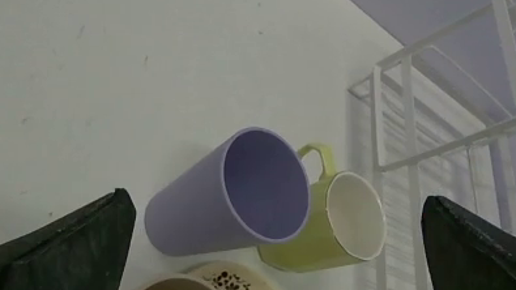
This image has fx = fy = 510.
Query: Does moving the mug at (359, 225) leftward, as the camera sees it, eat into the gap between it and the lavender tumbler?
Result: yes
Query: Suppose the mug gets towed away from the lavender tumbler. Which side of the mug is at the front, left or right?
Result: right
